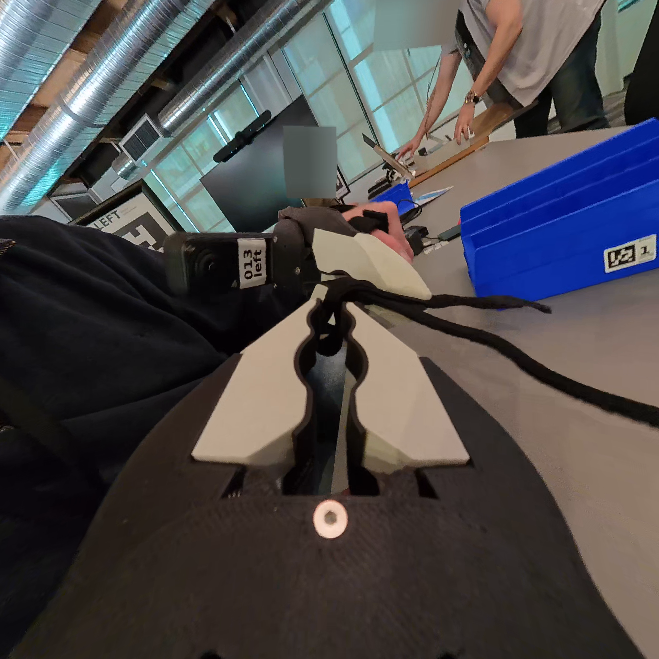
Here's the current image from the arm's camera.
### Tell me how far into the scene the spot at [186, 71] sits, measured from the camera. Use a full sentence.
The distance between the lens and the spot at [186, 71] is 379cm.

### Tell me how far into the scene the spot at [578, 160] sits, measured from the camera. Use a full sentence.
The distance between the lens and the spot at [578, 160] is 41cm.

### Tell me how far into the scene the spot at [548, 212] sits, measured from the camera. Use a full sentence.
The distance between the lens and the spot at [548, 212] is 45cm.

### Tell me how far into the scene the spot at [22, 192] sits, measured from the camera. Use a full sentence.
The distance between the lens and the spot at [22, 192] is 326cm.

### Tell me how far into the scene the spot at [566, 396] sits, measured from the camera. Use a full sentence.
The distance between the lens and the spot at [566, 396] is 25cm.

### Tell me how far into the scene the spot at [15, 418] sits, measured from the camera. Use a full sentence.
The distance between the lens and the spot at [15, 418] is 20cm.

